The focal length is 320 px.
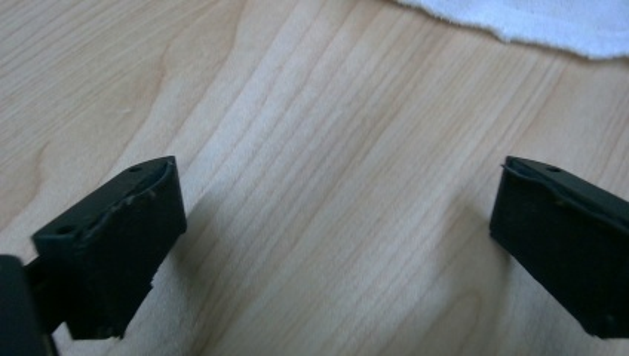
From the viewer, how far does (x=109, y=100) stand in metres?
0.113

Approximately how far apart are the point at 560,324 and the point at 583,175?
1.88 inches

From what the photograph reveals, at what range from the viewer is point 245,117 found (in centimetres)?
11.0

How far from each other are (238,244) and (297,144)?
3.7 cm

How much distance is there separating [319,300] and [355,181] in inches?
1.45

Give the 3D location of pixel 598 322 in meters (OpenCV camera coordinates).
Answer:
(0.054, 0.028, 0.061)

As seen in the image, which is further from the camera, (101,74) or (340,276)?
(101,74)

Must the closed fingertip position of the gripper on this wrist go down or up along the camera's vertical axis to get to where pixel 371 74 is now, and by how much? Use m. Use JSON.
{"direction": "up", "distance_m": 0.033}

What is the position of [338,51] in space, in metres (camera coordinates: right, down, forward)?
(0.009, -0.048, 0.121)

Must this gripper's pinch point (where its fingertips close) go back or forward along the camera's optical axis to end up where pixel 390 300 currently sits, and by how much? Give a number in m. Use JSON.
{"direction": "back", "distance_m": 0.019}

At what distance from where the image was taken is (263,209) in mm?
98

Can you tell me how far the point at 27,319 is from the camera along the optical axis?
47 millimetres

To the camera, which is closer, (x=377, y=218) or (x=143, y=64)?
(x=377, y=218)

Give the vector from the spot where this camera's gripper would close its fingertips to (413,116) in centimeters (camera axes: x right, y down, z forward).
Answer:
(2.9, -1.7, 0.3)

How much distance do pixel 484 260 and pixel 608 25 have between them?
0.112 m

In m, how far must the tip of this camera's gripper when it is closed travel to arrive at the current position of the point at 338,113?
0.018

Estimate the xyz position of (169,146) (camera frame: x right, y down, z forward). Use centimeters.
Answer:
(-4.8, -1.1, 10.6)

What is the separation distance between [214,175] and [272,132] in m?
0.024

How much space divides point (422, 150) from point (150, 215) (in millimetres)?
81

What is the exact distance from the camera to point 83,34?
124 millimetres

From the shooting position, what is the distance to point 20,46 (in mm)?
122

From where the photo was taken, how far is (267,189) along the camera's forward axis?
10.0 cm

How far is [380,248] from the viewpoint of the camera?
94 mm

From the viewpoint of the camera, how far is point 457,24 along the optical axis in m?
0.127
